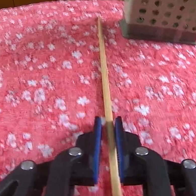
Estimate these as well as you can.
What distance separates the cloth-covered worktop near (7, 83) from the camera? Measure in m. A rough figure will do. 0.16 m
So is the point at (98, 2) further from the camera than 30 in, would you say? no
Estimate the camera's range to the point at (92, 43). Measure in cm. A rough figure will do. 20 cm
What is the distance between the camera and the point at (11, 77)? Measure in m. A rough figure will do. 0.16 m
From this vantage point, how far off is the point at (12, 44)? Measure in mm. 198 mm
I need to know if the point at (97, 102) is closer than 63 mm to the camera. no
